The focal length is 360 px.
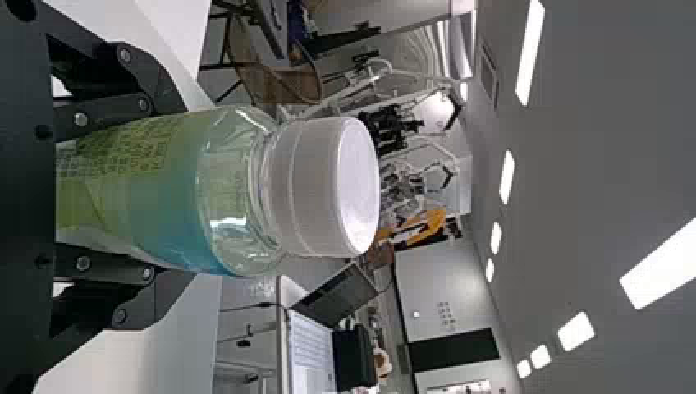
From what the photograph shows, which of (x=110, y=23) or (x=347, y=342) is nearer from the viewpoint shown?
(x=110, y=23)

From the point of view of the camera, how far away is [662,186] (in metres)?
2.31

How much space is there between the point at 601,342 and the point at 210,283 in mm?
4250

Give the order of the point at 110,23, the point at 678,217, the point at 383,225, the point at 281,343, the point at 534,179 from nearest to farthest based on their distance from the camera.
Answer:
the point at 110,23 → the point at 281,343 → the point at 678,217 → the point at 534,179 → the point at 383,225

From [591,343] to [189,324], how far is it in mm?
4470

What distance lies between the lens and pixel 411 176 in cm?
428.9

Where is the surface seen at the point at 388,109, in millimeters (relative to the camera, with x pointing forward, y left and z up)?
(3121, -309, 757)

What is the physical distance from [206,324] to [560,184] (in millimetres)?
4065

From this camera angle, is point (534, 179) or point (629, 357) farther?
point (534, 179)

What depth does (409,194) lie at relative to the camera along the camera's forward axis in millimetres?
4255

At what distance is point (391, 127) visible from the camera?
3132 mm

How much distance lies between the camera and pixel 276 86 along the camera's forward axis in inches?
77.33

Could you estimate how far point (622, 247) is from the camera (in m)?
2.85

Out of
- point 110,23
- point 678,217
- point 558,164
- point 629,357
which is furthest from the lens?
point 558,164

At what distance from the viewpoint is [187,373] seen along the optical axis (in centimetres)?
32.1

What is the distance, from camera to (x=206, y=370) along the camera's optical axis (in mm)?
325

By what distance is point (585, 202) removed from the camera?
327.9 centimetres

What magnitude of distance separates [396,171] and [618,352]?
2.79m

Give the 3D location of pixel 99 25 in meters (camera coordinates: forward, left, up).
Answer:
(0.323, 0.232, 0.156)

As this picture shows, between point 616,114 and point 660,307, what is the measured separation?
143.9 cm

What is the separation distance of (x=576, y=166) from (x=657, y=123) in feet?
3.51

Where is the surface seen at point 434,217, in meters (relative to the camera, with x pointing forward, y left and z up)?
(6.273, -1.429, -0.387)

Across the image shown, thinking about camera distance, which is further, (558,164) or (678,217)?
(558,164)
